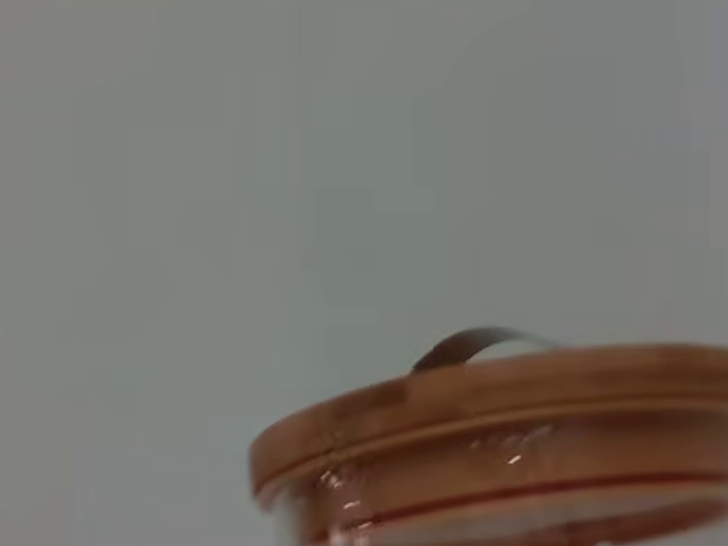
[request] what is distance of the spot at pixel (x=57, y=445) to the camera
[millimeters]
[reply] 644 mm
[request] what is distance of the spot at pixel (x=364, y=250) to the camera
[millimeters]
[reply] 516 mm
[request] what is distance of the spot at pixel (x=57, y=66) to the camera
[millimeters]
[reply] 663 mm
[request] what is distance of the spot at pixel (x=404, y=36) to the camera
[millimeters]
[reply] 521 mm
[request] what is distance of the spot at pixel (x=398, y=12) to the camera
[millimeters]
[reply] 525 mm
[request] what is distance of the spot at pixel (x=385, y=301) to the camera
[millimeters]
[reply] 508 mm
